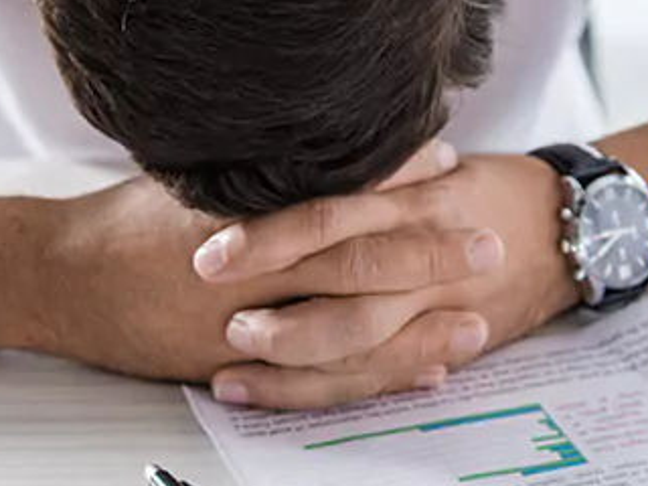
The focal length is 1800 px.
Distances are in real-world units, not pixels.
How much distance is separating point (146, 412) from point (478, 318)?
0.55 ft

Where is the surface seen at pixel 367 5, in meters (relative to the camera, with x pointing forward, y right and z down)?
(0.72, 0.02, -0.10)

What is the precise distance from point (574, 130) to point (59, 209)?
22.2 inches

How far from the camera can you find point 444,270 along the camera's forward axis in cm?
89

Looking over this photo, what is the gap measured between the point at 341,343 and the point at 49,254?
0.55 feet

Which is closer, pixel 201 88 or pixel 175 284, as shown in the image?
pixel 201 88

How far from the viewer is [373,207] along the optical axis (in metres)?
0.88

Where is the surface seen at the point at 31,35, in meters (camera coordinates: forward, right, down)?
(1.21, -0.20, -0.14)

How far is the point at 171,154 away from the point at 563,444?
0.22m

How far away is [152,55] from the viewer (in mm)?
730

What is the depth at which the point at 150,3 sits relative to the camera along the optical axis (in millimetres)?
713

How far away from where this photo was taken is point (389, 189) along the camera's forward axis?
906 mm

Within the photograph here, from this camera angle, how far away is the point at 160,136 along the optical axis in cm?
77

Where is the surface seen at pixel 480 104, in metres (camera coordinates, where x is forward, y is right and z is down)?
(1.28, 0.11, -0.10)

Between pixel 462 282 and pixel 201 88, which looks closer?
pixel 201 88

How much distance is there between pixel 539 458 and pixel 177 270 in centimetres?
20

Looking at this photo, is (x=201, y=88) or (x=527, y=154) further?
(x=527, y=154)

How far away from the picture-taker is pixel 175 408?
2.87 feet

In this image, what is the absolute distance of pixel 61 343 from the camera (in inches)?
35.6

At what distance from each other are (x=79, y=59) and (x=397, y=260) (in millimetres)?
207

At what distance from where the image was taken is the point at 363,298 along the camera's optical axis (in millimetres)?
877
